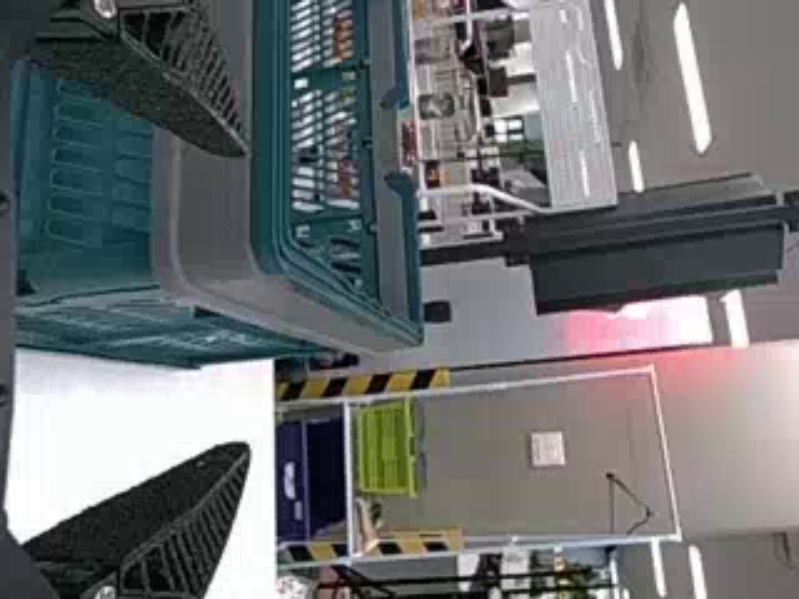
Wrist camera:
What distance is the basket at <388, 418> from the camera at? -> Looks like 6.3 feet.
How long is the basket at <388, 418>, measured along its longest visible side? -> close to 1.0 feet
